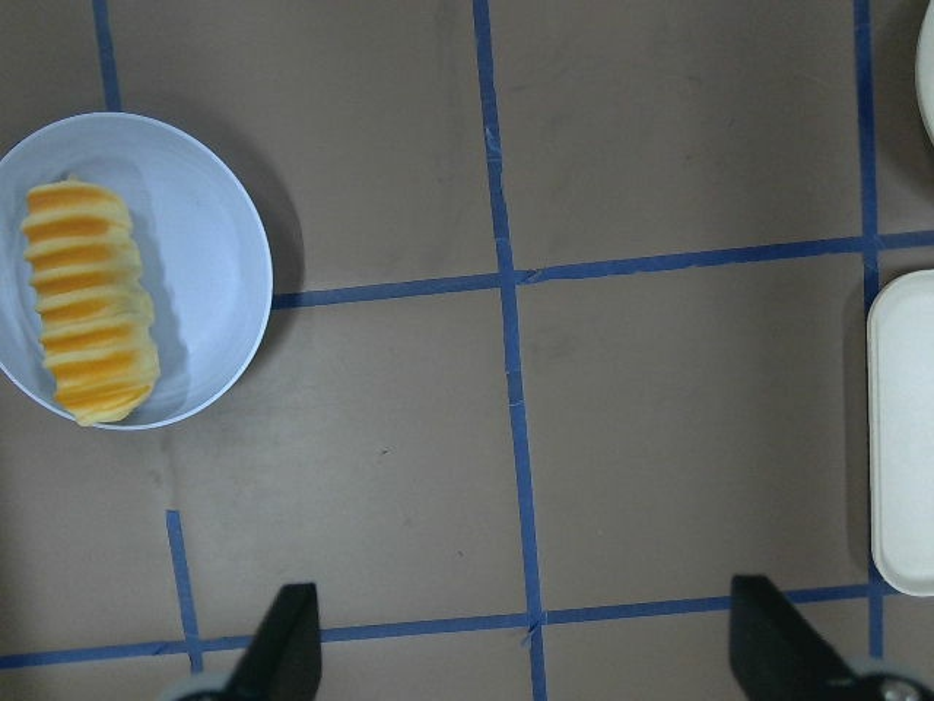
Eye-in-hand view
The TCP reaches the bowl at pixel (199, 234) after a tool-frame translation of 0.193 m to the left, 0.102 m up and 0.303 m forward.
To line up with the bread at pixel (95, 307), the gripper must shift left.
For the fingertips to be even with the bread at pixel (95, 307), the arm must advance 0.261 m.
